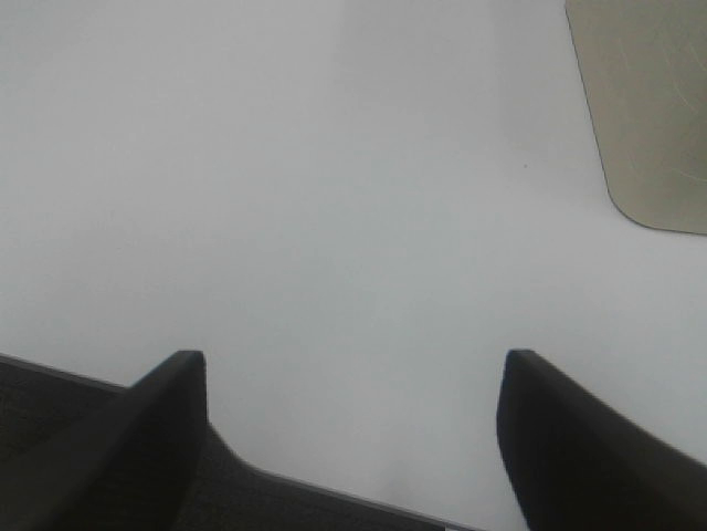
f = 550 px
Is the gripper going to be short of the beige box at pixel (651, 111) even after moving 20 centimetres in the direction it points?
Yes.
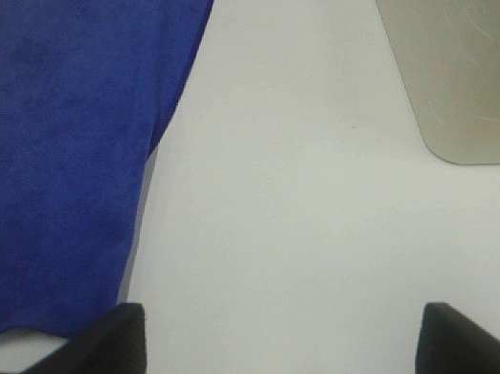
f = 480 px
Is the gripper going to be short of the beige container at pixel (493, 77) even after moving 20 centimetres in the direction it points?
Yes.
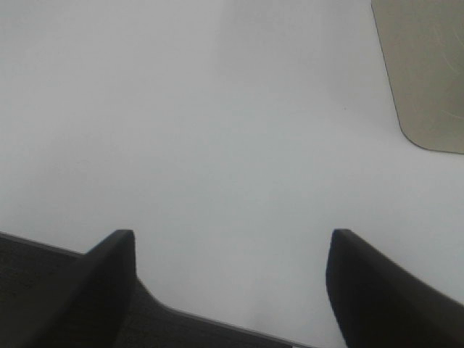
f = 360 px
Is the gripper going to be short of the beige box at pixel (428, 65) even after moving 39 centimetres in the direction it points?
No.
